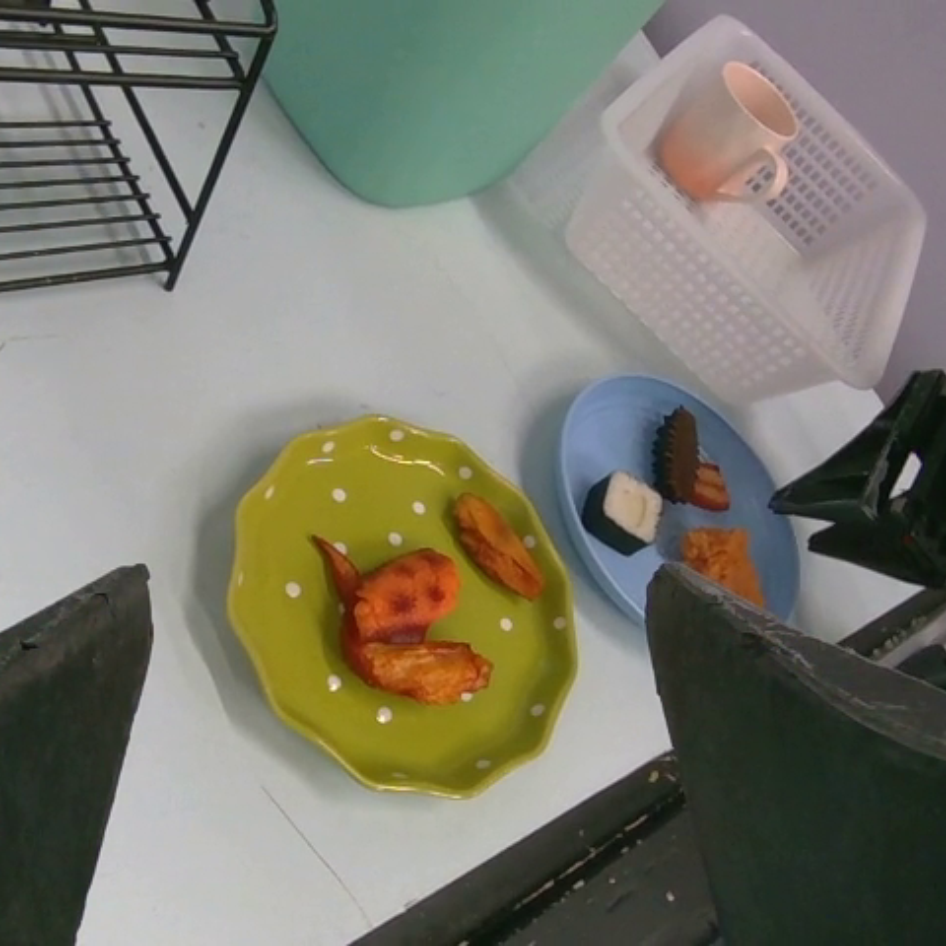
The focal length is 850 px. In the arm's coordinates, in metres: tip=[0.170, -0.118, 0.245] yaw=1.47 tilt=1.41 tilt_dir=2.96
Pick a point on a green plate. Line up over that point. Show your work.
Green plate: at (361, 483)
Going straight down, the gripper lands at: (125, 794)
Gap right in the image ≈ 0.097 m
Gap up in the image ≈ 0.163 m
Image right, in the arm's axes = (cos(yaw), sin(yaw)) = (cos(1.47), sin(1.47)) = (0.101, 0.995)
Image up, in the arm's axes = (-sin(yaw), cos(yaw)) = (-0.995, 0.101)
Move = gap right × image right + gap up × image up = 0.097 × (0.101, 0.995) + 0.163 × (-0.995, 0.101) = (-0.152, 0.113) m
Target = tip + move = (0.170, -0.118) + (-0.152, 0.113) = (0.018, -0.005) m
Distance to move = √((-0.152)² + 0.113²) = 0.189 m
Lined up to begin with (within 0.02 m)? 0.189 ≥ 0.02, so no
